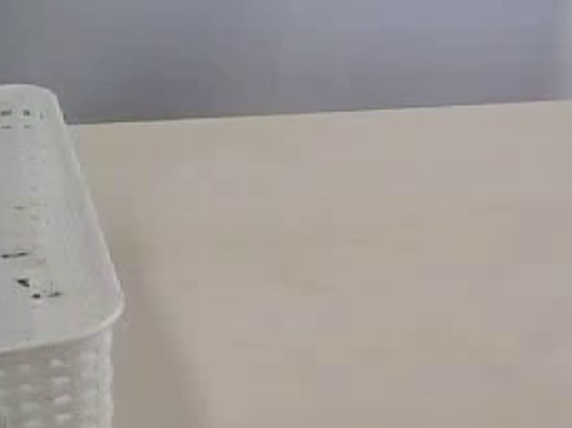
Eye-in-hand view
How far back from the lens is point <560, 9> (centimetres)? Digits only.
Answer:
93.2
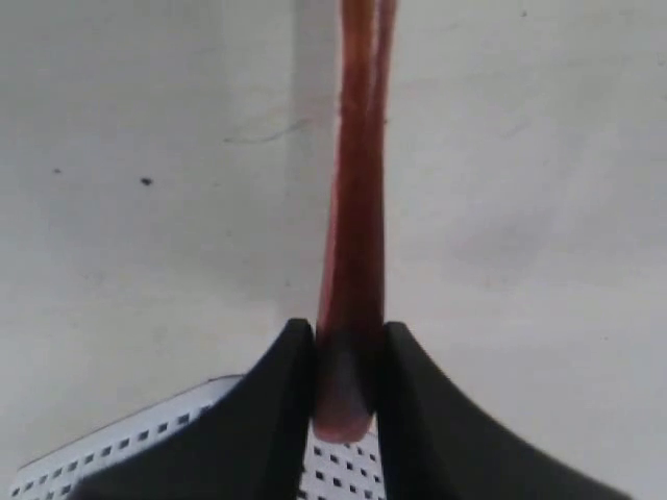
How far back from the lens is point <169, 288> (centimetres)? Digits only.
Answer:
13.2
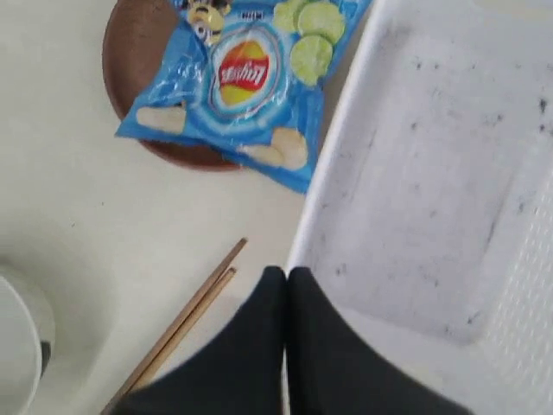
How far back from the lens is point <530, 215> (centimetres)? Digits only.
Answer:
28.3
